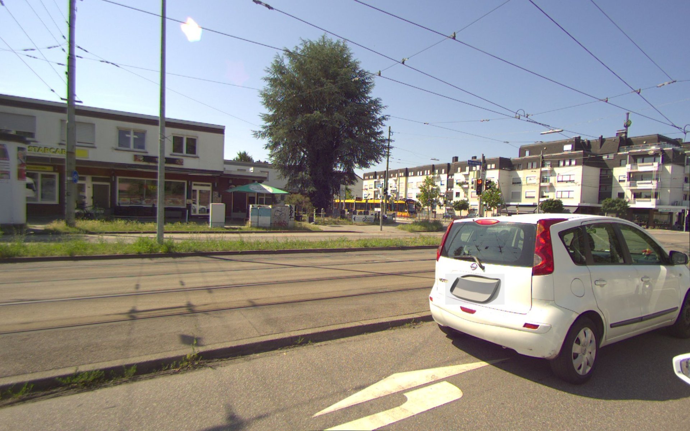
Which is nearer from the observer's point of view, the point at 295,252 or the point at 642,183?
the point at 295,252

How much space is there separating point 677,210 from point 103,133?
80.3 metres

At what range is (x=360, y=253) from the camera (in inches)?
449

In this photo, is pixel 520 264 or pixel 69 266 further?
pixel 69 266

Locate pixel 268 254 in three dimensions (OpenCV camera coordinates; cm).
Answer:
(-235, 102, 1047)

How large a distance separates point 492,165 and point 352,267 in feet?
234

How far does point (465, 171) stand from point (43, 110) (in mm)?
71779

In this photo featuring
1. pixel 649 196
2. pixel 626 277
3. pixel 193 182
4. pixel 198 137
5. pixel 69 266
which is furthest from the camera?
pixel 649 196

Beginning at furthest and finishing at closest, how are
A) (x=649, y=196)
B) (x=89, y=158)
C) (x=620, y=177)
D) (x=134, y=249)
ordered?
1. (x=620, y=177)
2. (x=649, y=196)
3. (x=89, y=158)
4. (x=134, y=249)

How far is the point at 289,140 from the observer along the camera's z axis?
118ft

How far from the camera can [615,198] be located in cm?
5782

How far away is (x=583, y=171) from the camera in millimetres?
62513

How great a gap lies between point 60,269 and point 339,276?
5.75 metres

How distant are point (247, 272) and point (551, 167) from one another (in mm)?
71184

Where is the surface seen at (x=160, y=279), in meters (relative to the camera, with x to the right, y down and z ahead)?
(-3.58, 1.12, 6.76)

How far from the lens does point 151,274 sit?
6.96 metres

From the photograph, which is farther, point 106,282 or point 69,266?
point 69,266

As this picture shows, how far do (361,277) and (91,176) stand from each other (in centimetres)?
2563

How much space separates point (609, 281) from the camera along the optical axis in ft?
11.7

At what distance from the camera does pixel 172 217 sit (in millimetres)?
24851

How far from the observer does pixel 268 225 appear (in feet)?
73.8

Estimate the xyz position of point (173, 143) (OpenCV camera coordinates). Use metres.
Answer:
(-14.17, -5.82, 28.75)

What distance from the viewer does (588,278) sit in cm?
338
